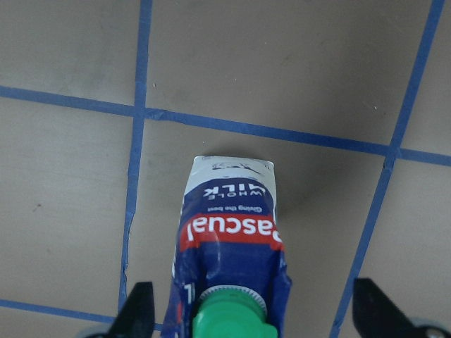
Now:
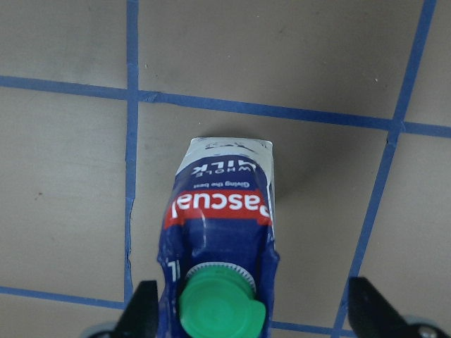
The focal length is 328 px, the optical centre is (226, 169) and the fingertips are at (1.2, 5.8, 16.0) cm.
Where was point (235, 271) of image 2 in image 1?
[248, 294]
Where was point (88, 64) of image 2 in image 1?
[97, 80]
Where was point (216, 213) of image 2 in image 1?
[231, 236]
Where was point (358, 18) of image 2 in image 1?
[360, 49]
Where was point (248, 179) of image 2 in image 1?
[260, 203]
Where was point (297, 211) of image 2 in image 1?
[294, 230]
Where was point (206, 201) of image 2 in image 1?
[221, 224]
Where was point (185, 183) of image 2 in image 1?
[197, 205]
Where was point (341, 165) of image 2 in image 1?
[339, 188]
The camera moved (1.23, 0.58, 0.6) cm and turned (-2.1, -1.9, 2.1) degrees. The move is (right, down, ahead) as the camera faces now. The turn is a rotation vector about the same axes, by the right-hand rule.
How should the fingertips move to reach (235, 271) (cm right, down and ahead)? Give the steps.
Same point in image 1: (248, 294)
Lens distortion: small
Corrected for the turn = (248, 294) rotated by (2.1, 1.9, -2.1) degrees = (263, 280)
Shift in x = 263 - 235 = 28 px
Pixels from centre = 263 - 226 = 37 px
Depth = (focal length * move right - pixels from centre * move ahead) / shift = (328 * 1.23 - 37 * 0.6) / 28 = (403.44 - 22.2) / 28 = 381.24 / 28 = 13.6 cm
Right of the camera = (x - centre x) * depth / focal length = (235 - 226) * 13.6 / 328 = 0.4 cm
Down from the camera = (y - centre y) * depth / focal length = (271 - 169) * 13.6 / 328 = 4.2 cm
From the fingertips = (right, down, depth) - fingertips = (0.4, 4.2, 13.6) - (1.2, 5.8, 16.0) = (-0.8, -1.6, -2.4) cm
Would closing now pinch that exact spot? maybe
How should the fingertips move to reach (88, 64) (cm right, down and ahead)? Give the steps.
Same point in image 1: (97, 80)
Lens distortion: small
Corrected for the turn = (97, 80) rotated by (2.1, 1.9, -2.1) degrees = (105, 73)
Shift in x = 105 - 88 = 17 px
Pixels from centre = 105 - 226 = -121 px
Depth = (focal length * move right - pixels from centre * move ahead) / shift = (328 * 1.23 - (-121) * 0.6) / 17 = (403.44 - (-72.6)) / 17 = 476.04 / 17 = 28.0 cm
Right of the camera = (x - centre x) * depth / focal length = (88 - 226) * 28.0 / 328 = -11.8 cm
Down from the camera = (y - centre y) * depth / focal length = (64 - 169) * 28.0 / 328 = -9.0 cm
From the fingertips = (right, down, depth) - fingertips = (-11.8, -9.0, 28.0) - (1.2, 5.8, 16.0) = (-13.0, -14.8, 12.0) cm
Would closing now pinch that exact spot? no
